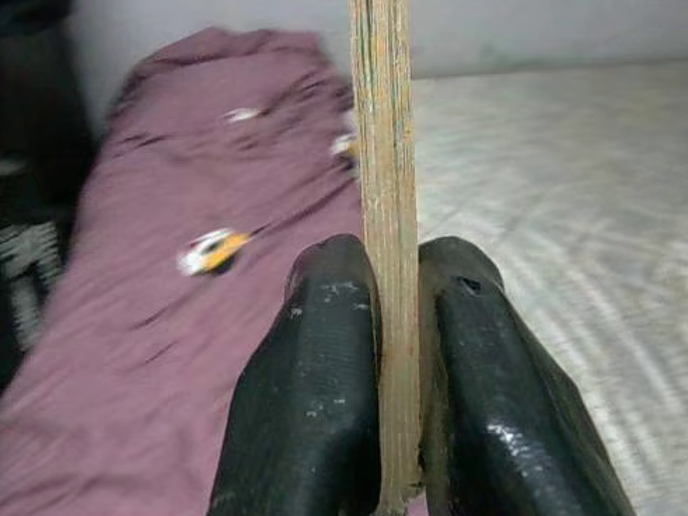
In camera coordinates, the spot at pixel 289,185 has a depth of 87.1cm.
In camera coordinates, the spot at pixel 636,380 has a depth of 56.9cm.
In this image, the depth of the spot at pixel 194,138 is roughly 98.1cm.
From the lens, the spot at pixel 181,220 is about 82.2cm away.
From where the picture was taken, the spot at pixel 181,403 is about 54.9cm away.
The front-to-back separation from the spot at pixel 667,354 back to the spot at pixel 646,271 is 11.5cm.
